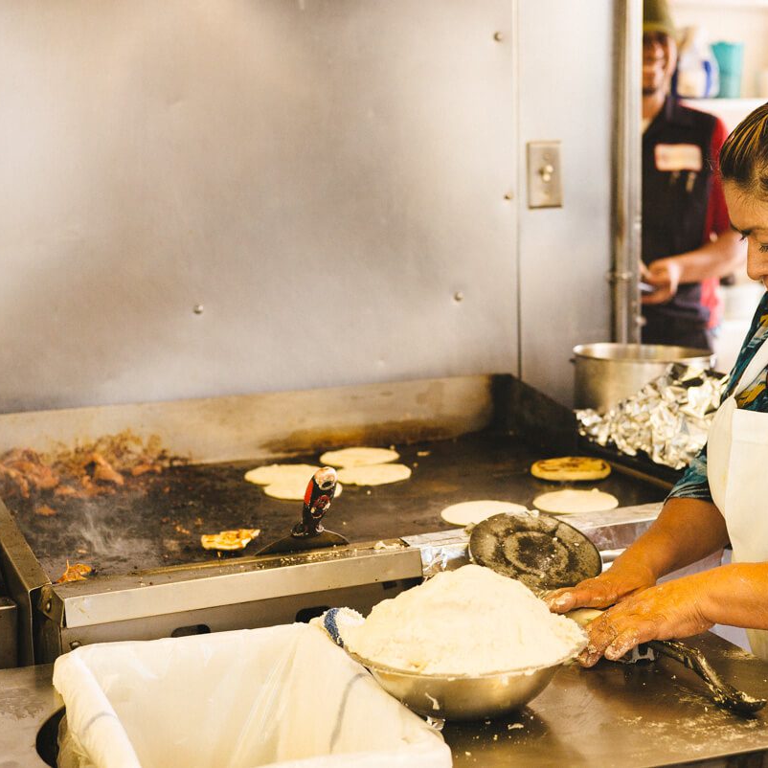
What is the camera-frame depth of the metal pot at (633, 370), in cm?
301.2
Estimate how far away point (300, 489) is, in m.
2.59
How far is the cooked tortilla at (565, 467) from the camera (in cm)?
274.2
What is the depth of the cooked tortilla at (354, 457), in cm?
290.4
